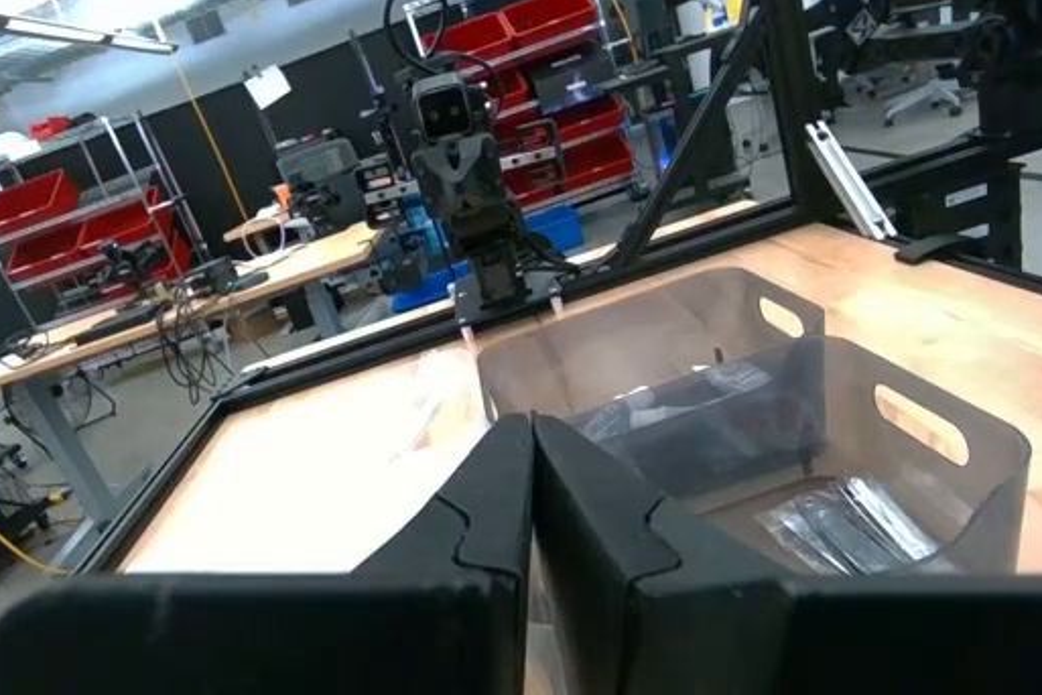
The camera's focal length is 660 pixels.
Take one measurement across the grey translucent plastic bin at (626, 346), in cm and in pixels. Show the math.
True span ≈ 20.4 cm
Opposite edges: (484, 390), (787, 290)
Apparent span = √((787 - 484)² + (390 - 290)²) = 319 px
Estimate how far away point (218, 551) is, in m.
0.50
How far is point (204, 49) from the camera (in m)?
4.28
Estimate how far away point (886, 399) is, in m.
0.29
